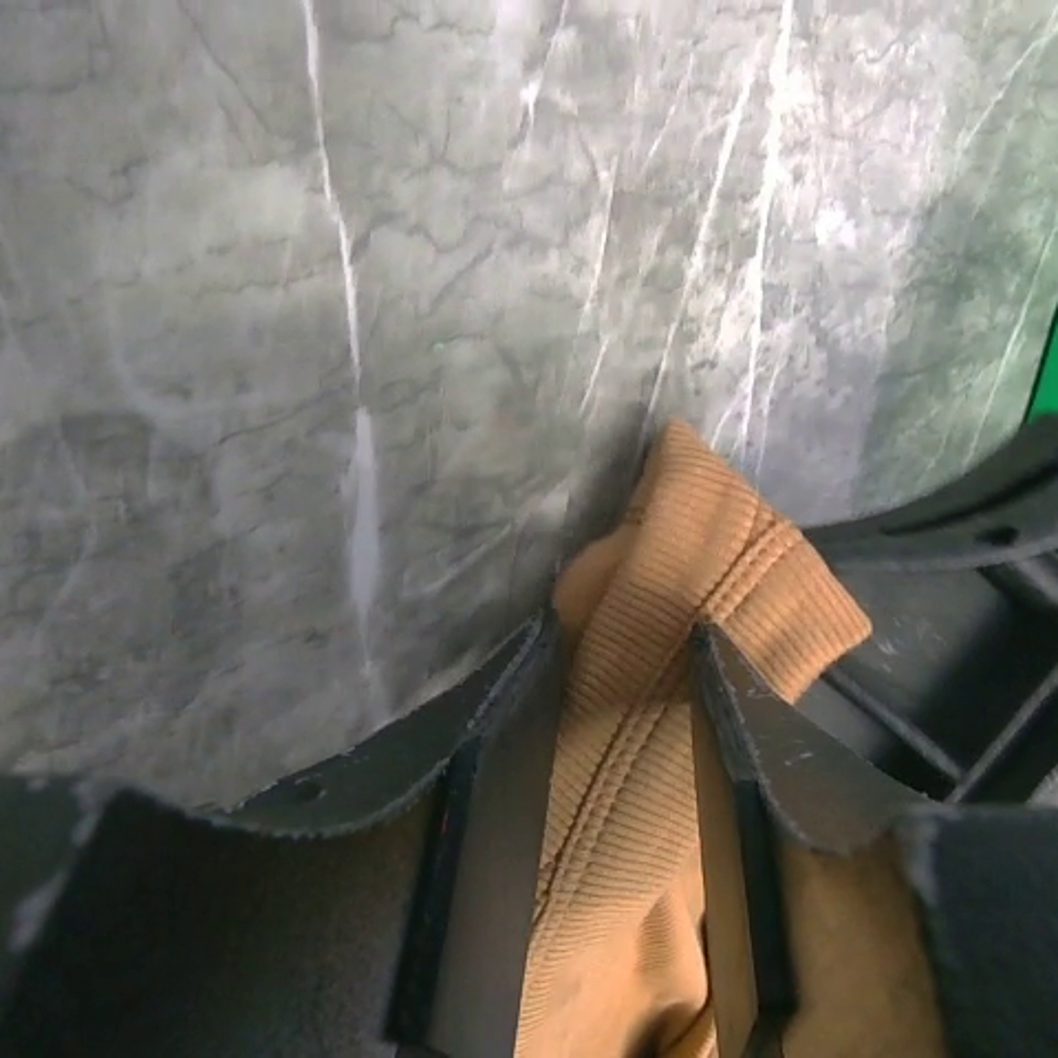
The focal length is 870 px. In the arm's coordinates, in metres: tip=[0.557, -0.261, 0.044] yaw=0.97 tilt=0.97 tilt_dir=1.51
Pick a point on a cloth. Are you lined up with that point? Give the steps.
Cloth: at (697, 552)
Spot straight below the gripper: (623, 637)
Offset right in the picture ≈ 0.013 m
Offset up in the picture ≈ 0.013 m
Picture right, in the arm's axes = (cos(yaw), sin(yaw)) = (cos(0.97), sin(0.97)) = (0.565, 0.825)
Picture up, in the arm's axes = (-sin(yaw), cos(yaw)) = (-0.825, 0.565)
Move = offset right × picture right + offset up × picture up = 0.013 × (0.565, 0.825) + 0.013 × (-0.825, 0.565) = (-0.003, 0.018) m
Target = tip + move = (0.557, -0.261) + (-0.003, 0.018) = (0.554, -0.243) m
Length of the move = √((-0.003)² + 0.018²) = 0.018 m
Lined up (within 0.02 m)? 0.018 < 0.02, so yes
